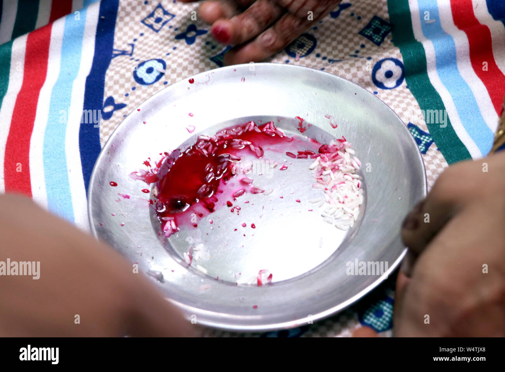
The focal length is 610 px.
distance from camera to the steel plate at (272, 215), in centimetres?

46.3 cm.

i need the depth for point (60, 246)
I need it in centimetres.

31.9 cm.

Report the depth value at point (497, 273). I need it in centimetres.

33.4 cm.

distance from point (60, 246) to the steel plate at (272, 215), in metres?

0.184 m.

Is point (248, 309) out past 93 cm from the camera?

Nope.

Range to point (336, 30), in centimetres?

57.5 cm.

